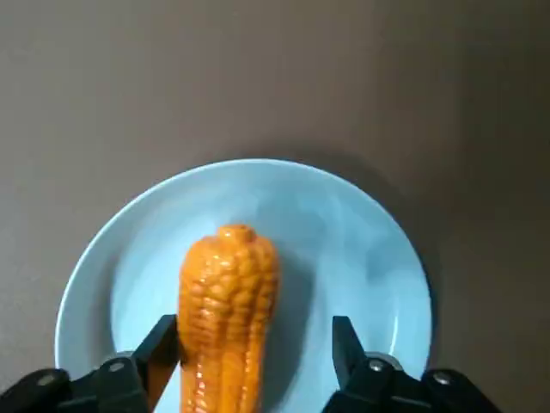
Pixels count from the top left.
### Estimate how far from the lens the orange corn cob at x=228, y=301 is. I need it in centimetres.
13.4 cm

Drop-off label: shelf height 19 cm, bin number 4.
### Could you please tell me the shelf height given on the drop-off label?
19 cm

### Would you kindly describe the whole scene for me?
A round light blue plate rests on a plain brownish-grey surface, with a glossy orange corn cob on it. Two black gripper fingers with visible screws come in from the lower left and lower right. The upper right of the surface is in shadow.

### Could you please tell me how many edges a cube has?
A cube has 12 edges.

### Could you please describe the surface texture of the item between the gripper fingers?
Bumpy, with kernel-like rows

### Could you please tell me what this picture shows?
A shiny orange corn cob, which looks like a toy, is on a light blue plate with two black gripper fingers reaching in from the bottom.

